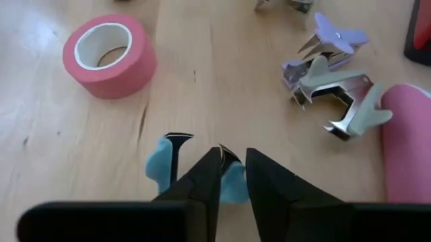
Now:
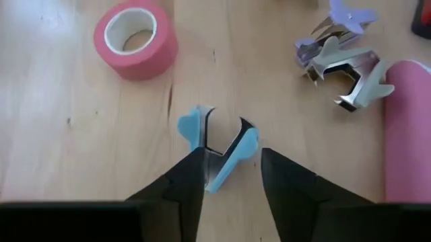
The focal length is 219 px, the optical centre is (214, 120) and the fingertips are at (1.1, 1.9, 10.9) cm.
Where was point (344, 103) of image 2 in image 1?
[336, 130]
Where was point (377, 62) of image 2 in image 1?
[371, 85]
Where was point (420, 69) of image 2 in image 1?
[419, 94]
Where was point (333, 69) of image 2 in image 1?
[322, 92]
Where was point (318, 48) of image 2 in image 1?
[306, 69]
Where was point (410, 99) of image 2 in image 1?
[409, 127]
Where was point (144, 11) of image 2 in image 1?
[120, 26]
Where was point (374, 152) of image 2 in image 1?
[373, 186]
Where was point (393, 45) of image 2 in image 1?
[387, 69]
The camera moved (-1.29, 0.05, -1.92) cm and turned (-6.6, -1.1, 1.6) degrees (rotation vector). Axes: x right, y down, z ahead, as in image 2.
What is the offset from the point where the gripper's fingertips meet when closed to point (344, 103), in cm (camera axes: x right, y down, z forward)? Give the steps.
Same point in image 1: (336, 130)
Lens distortion: small
Corrected for the turn = (336, 130) rotated by (6.6, 1.1, -1.6) degrees = (342, 101)
Disparity in x = 342 - 344 = -2 px, too small to triangulate
Depth: about 13.7 cm
Right of the camera = (x - centre x) * depth / focal length = (344 - 214) * 13.7 / 219 = 8.1 cm
Down from the camera = (y - centre y) * depth / focal length = (103 - 120) * 13.7 / 219 = -1.1 cm
From the fingertips = (right, down, depth) - fingertips = (8.1, -1.1, 13.7) - (1.1, 1.9, 10.9) = (7.0, -3.0, 2.8) cm
Between the fingers? no
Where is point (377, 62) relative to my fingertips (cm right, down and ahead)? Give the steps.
Same point in image 1: (371, 85)
Lens distortion: small
Corrected for the turn = (371, 85) rotated by (6.6, 1.1, -1.6) degrees = (380, 53)
Disparity in y = 53 - 62 = -9 px, too small to triangulate
Depth: about 14.6 cm
Right of the camera = (x - centre x) * depth / focal length = (377 - 214) * 14.6 / 219 = 10.9 cm
Down from the camera = (y - centre y) * depth / focal length = (62 - 120) * 14.6 / 219 = -3.9 cm
From the fingertips = (right, down, depth) - fingertips = (10.9, -3.9, 14.6) - (1.1, 1.9, 10.9) = (9.8, -5.8, 3.7) cm
Between the fingers? no
